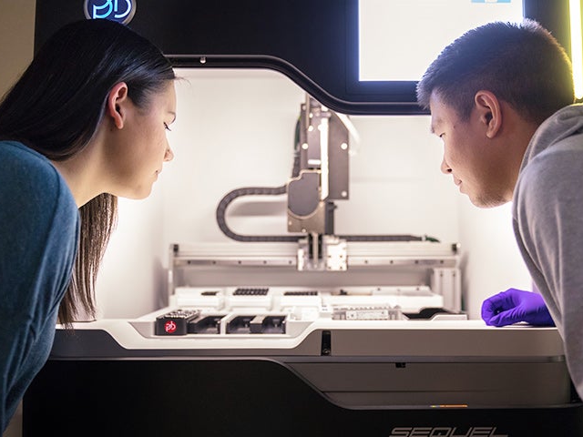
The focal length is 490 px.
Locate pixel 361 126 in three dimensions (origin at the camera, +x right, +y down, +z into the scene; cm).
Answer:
(41, -55, 291)

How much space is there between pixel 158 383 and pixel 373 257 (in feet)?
5.03

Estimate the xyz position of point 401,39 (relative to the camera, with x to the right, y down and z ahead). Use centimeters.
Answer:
(29, -46, 127)

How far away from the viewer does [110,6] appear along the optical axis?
130 cm

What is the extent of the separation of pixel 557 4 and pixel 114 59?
44.1 inches

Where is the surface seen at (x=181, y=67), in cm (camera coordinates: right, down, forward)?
(-30, -41, 134)

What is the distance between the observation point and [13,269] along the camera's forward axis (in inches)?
28.1

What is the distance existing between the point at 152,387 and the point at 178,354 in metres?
0.09

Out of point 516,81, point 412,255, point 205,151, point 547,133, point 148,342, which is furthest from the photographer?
point 205,151

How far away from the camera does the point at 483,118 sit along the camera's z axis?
39.2 inches

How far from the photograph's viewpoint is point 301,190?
236 centimetres

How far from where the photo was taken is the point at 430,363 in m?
1.13

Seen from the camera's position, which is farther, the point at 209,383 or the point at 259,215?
the point at 259,215

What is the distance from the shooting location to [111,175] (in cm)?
104

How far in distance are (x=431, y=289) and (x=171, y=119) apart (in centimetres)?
187

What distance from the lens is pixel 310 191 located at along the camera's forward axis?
2.36 m

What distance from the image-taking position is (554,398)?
1123 millimetres

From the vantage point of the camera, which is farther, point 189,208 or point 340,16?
point 189,208

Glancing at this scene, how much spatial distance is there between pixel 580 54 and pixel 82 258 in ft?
4.45

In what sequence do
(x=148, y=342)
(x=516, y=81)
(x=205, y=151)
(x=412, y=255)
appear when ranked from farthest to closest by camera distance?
(x=205, y=151) > (x=412, y=255) > (x=148, y=342) > (x=516, y=81)

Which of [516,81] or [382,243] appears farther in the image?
[382,243]

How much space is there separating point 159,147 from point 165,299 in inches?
69.2

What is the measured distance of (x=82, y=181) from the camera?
0.99 meters
